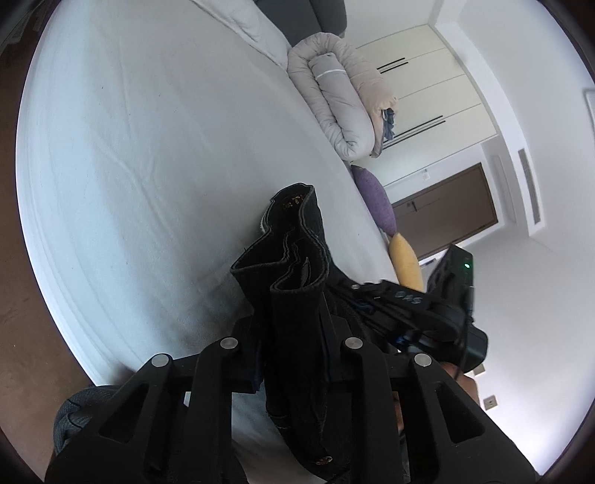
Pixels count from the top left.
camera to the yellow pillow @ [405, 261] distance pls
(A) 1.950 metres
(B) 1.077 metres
B
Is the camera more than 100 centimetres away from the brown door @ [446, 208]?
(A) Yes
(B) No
A
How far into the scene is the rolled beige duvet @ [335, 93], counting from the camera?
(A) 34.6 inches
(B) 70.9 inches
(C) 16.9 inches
A
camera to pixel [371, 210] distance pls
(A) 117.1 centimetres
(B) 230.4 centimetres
A
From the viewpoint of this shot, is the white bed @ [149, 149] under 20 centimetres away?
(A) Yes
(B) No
A
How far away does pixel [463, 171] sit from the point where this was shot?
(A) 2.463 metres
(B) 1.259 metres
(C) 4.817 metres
A
